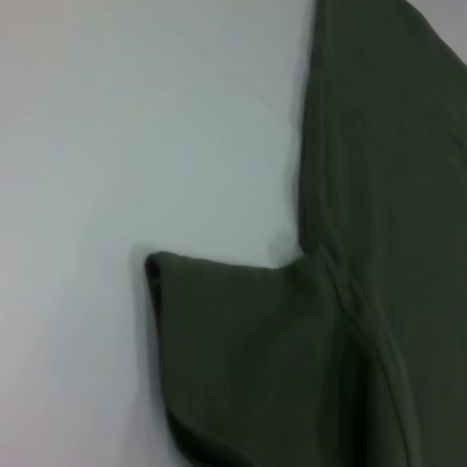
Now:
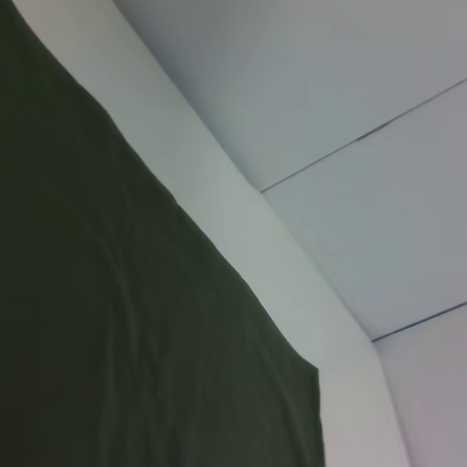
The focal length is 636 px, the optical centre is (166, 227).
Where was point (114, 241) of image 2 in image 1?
[462, 127]
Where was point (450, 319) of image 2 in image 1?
out of view
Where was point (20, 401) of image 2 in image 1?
[459, 251]
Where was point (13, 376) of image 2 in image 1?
[449, 233]
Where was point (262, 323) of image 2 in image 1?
out of view
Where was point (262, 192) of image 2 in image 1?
out of view
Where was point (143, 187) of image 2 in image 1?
[463, 77]
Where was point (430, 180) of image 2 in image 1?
out of view
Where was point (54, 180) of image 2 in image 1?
[414, 83]
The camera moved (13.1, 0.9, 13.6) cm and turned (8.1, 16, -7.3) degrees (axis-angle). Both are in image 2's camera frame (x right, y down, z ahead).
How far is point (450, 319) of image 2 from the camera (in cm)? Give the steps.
In image 1: out of view, so can't triangulate
Depth ≈ 97.6 cm
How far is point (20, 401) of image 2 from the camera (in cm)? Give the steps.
In image 1: (459, 251)
Lens distortion: small
Without the rotation = (459, 251) rotated by (-8.1, -16, 7.3) degrees = (257, 361)
Shift in x = 257 - 20 = 237 px
Pixels from centre = 257 - 166 = 91 px
Depth = (focal length · move right - pixels from centre · move ahead) / shift = (636 · 13.1 - 91 · 13.6) / 237 = (8331.6 - 1237.6) / 237 = 7094 / 237 = 29.9 cm
